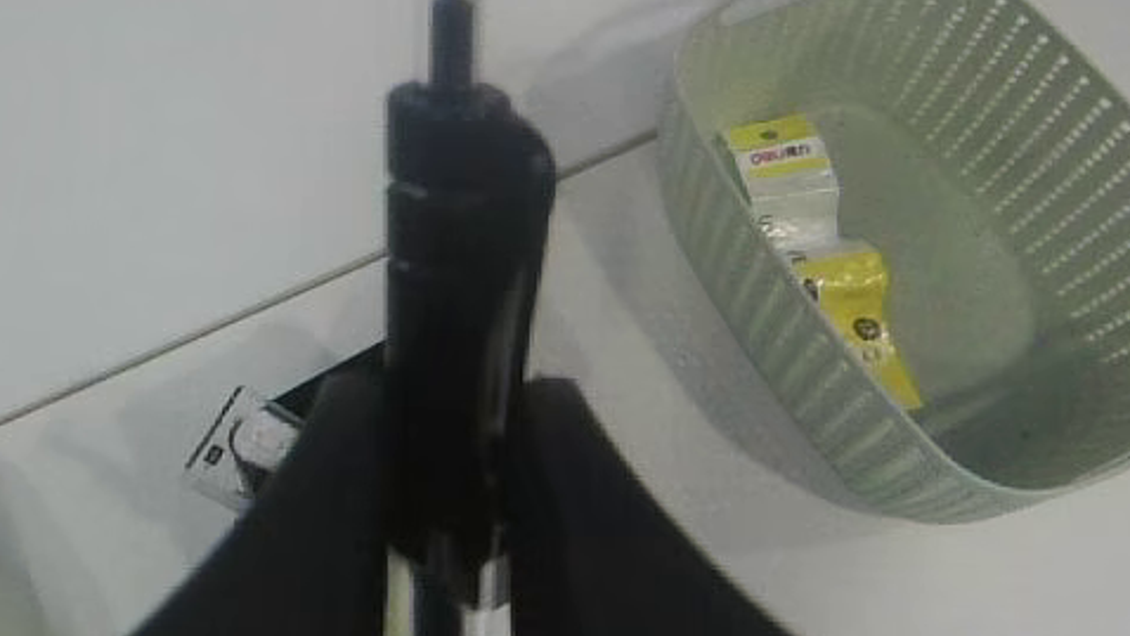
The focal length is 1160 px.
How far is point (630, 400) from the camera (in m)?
0.47
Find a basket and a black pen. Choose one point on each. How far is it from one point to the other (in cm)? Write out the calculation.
Basket: pixel (1043, 102), depth ≈ 47.4 cm
Black pen: pixel (452, 223), depth ≈ 10.3 cm
Difference in the image plane ≈ 24.8 cm
Depth difference = 47.4 − 10.3 = 37.1 cm
Total distance = √(difference in the image plane² + depth difference²) = √(24.8² + 37.1²) = 44.6 cm
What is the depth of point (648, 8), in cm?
57.8
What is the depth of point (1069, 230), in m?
0.48
